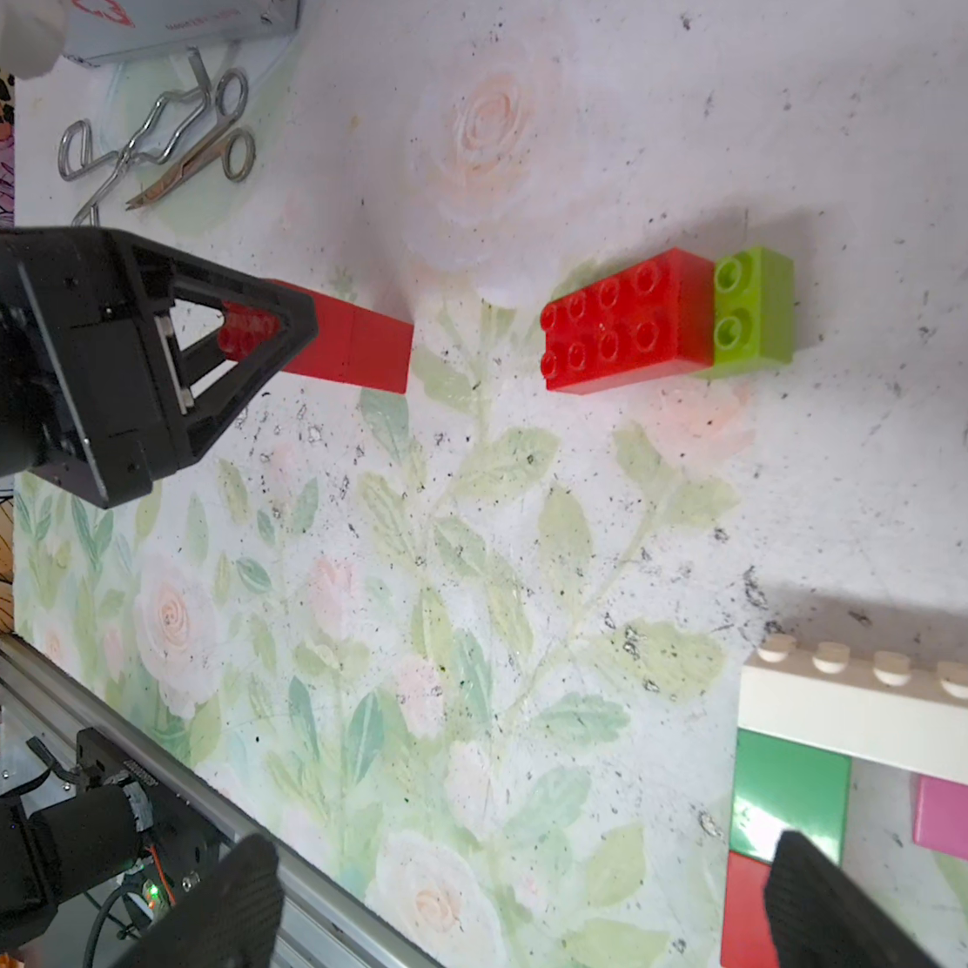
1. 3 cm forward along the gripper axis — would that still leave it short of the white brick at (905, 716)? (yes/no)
Yes.
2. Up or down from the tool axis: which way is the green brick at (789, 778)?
down
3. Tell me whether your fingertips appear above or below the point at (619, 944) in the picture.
Above.
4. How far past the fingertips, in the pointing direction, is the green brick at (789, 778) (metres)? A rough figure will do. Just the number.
0.06
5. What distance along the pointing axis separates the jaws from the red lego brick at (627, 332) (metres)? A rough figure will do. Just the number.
0.14
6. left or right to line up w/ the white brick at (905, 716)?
right
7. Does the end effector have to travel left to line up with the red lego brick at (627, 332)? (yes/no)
No.
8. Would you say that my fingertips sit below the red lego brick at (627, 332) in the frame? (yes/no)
Yes.
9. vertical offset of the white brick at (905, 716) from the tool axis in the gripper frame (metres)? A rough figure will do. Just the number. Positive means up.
-0.03
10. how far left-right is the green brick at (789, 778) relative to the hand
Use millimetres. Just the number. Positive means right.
80
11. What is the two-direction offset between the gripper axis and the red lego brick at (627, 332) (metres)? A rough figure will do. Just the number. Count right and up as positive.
[0.03, 0.05]
